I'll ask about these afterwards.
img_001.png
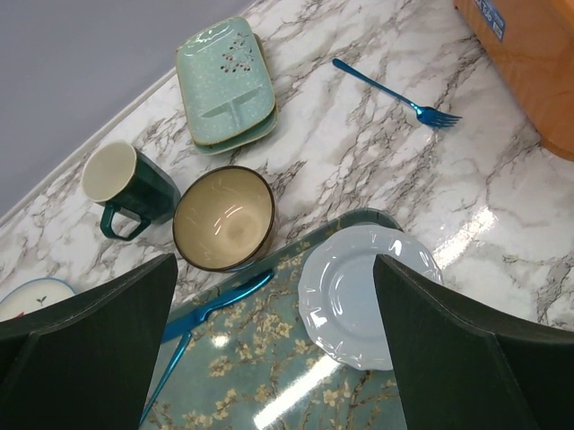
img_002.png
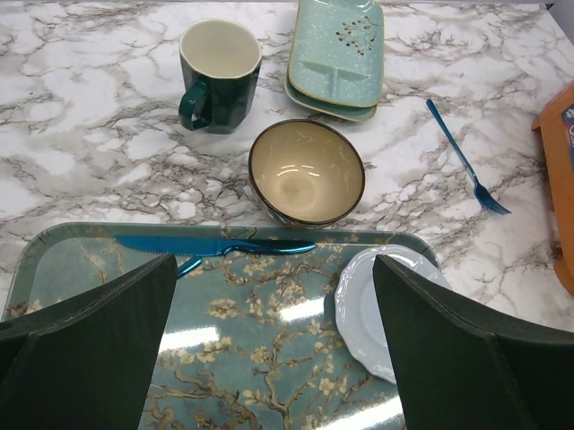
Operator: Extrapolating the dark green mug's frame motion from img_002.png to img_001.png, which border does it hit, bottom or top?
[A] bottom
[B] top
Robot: A
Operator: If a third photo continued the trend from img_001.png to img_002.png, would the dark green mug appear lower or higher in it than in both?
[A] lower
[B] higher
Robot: B
